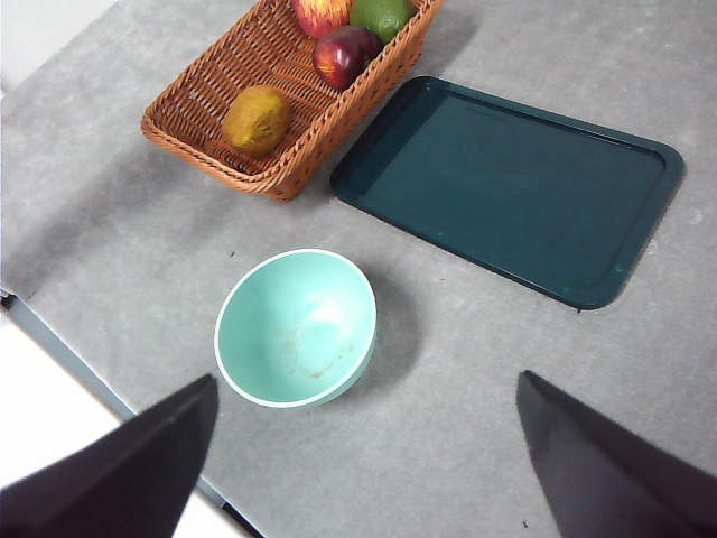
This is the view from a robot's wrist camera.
How far is the dark rectangular tray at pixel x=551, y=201 beyond where the jaws currently end, along the gripper axis?
A) 39.2 inches
B) 21.6 inches
C) 6.5 inches
D) 11.9 inches
D
How far is the bowl at pixel x=295, y=333 beyond where the jaws currently end, along the gripper axis?
A) 37.0 inches
B) 10.1 inches
C) 5.3 inches
D) 19.4 inches
B
In which direction and by how much should the end effector translate sideways to align with the bowl at pixel x=295, y=333?
A) 2.3 inches right
B) 2.3 inches left
B
In the left-right direction, how far is the dark rectangular tray from the fingers?
A) 5.9 inches right
B) 5.9 inches left
A
